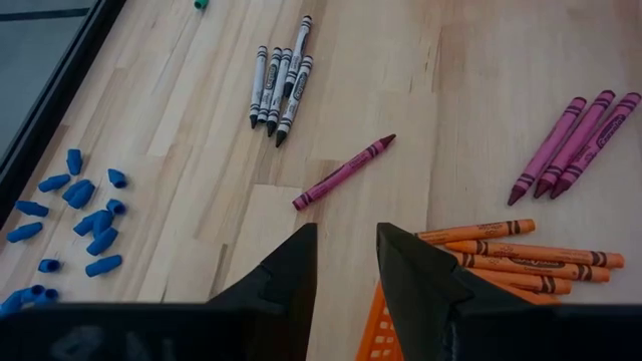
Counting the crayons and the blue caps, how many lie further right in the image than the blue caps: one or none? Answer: One.
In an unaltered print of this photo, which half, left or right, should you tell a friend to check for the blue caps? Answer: Left.
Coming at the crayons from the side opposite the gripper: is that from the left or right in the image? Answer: Left.
